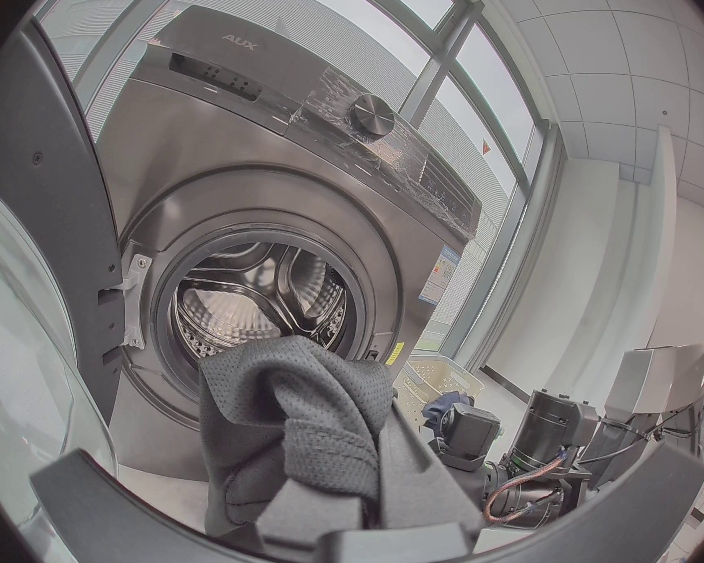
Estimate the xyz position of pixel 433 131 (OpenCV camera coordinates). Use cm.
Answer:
(47.2, -90.3, 104.8)

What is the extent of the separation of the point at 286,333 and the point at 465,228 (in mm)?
562

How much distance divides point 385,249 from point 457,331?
1947 mm

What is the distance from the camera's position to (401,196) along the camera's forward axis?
29.2 cm

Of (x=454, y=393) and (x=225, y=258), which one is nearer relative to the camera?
(x=225, y=258)

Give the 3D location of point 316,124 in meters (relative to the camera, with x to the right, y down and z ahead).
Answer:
(-0.044, -0.183, 0.212)

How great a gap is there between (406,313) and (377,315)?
0.058 meters

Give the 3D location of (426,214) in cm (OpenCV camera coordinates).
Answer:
(12.0, -10.9, 32.2)

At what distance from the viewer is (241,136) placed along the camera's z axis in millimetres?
190

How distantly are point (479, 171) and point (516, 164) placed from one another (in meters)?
0.582

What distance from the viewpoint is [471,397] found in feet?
2.170

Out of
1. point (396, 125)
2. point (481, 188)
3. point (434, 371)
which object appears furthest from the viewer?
point (481, 188)

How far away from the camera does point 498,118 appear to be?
1213 millimetres

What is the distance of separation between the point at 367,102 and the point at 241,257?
1.438 ft

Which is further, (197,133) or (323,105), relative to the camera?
(323,105)

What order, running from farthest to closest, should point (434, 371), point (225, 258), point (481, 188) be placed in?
point (481, 188)
point (434, 371)
point (225, 258)

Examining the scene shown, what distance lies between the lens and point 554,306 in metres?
1.592

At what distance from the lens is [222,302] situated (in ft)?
1.706

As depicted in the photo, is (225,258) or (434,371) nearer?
(225,258)

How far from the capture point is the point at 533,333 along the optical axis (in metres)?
1.700

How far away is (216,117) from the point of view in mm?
171

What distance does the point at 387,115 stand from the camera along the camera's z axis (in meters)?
0.230

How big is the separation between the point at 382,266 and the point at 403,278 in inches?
1.88
